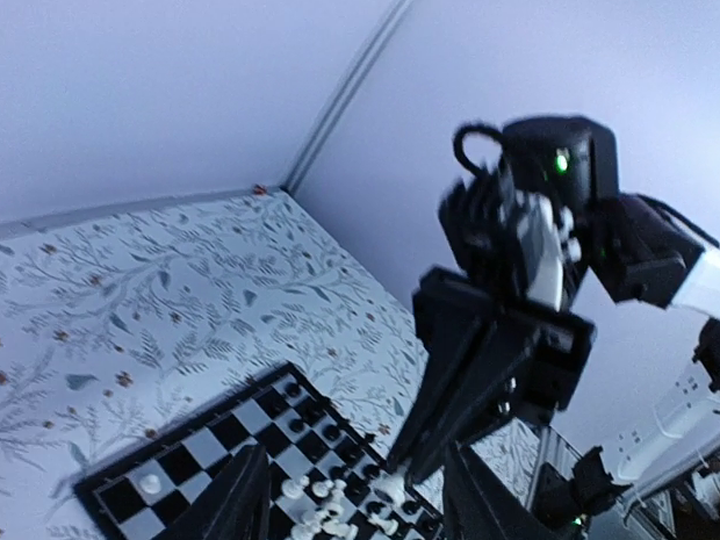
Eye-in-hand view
I'd like the distance from the camera to the spot at [668, 38]. (in centimetres)
roughly 42.7 cm

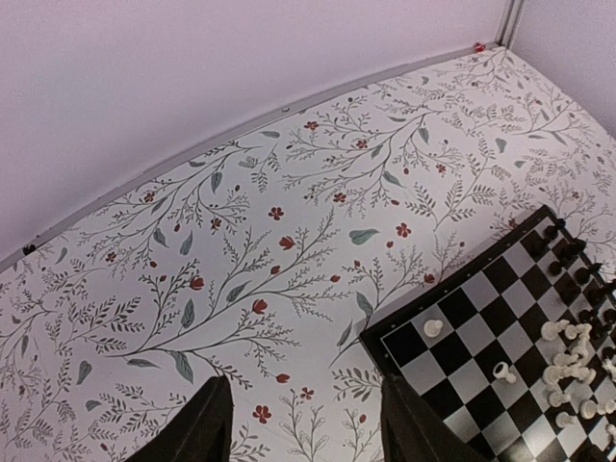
I'd like the distance from the camera to the spot at [342, 393]. (in centimetres)
roughly 26.9 cm

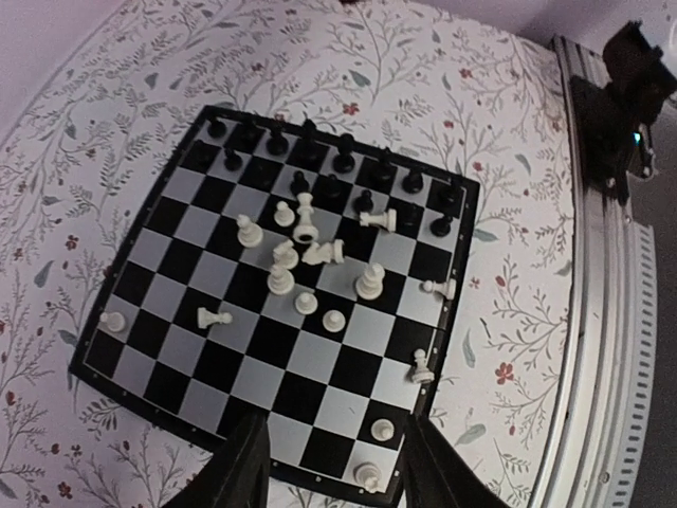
I'd like the distance from the camera to the spot at [330, 448]. (in centimetres)
roughly 22.5 cm

